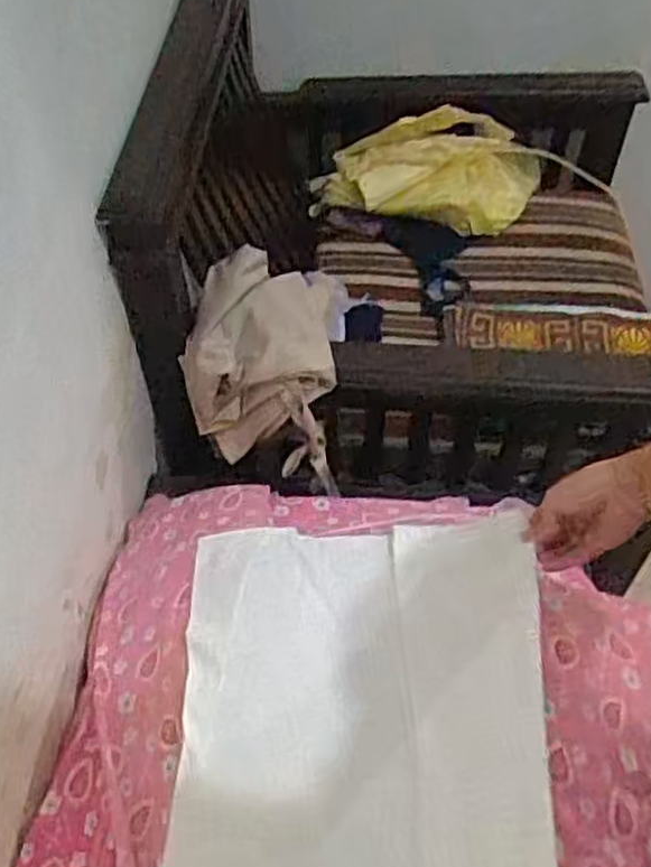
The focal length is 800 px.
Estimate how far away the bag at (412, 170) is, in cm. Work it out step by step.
Endpoints: (338, 151), (538, 189)
Actual size ≈ 31.8 cm
Apparent size = √((538 - 338)² + (189 - 151)²) = 204 px
Distance = focal length · actual size / apparent size = 800 · 31.8 / 204 = 124.7 cm
